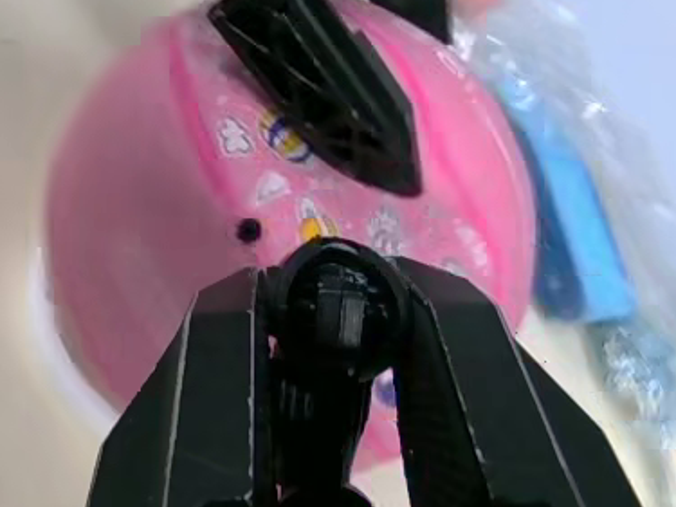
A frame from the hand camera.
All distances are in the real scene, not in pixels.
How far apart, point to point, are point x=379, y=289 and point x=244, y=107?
Approx. 111 millimetres
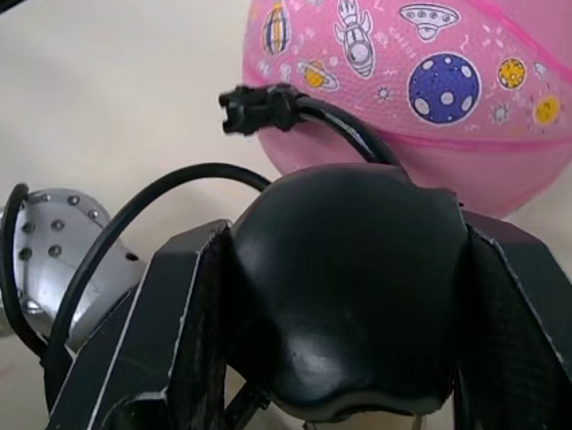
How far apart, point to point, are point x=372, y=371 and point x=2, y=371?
Approx. 306 millimetres
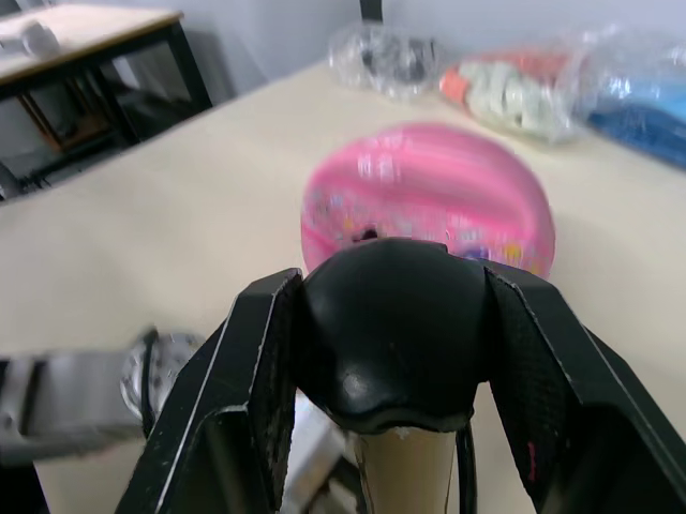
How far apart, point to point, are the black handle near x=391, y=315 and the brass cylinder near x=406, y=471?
Approx. 30 millimetres
